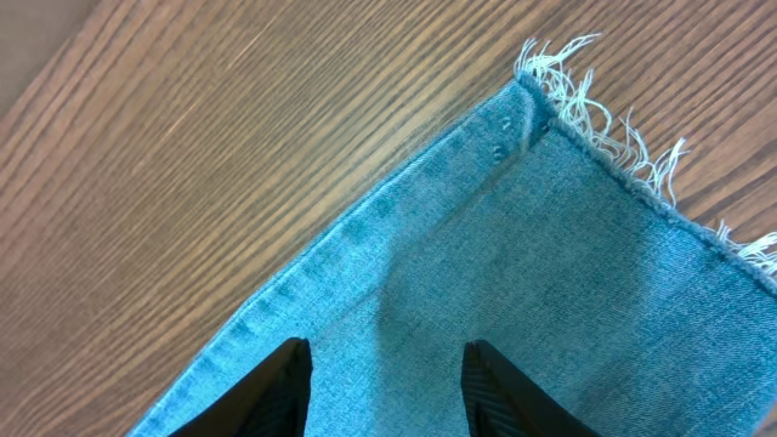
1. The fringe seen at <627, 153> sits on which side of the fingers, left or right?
right
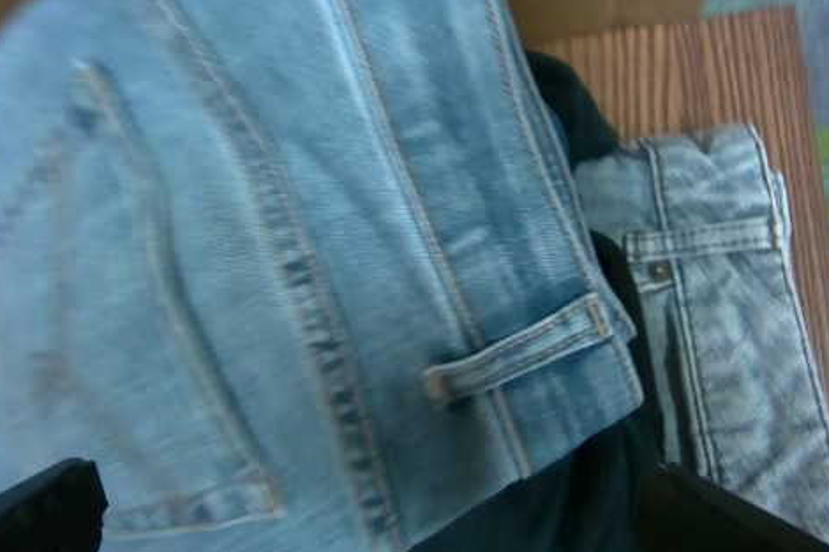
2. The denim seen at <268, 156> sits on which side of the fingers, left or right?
left
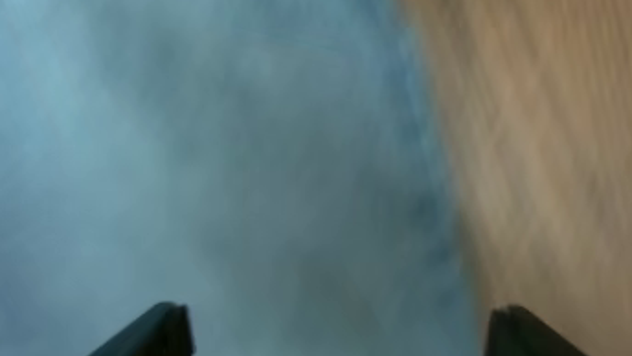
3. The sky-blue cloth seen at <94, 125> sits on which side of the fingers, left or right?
left
